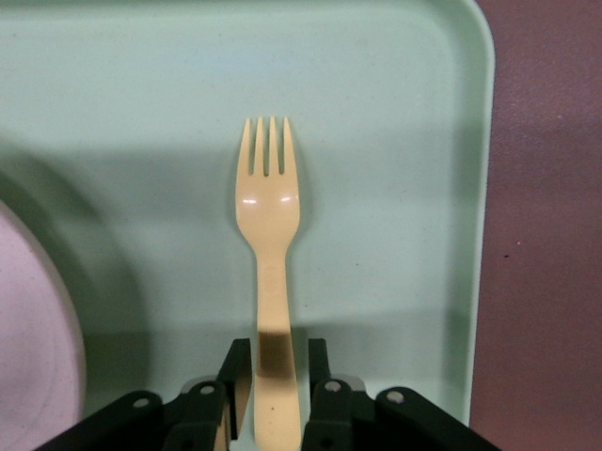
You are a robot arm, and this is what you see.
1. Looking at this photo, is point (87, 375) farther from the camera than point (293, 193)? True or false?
True.
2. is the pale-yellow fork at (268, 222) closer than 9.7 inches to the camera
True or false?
True.
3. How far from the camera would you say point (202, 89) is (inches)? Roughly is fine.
6
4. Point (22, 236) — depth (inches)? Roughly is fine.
6
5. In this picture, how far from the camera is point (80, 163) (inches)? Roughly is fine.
6
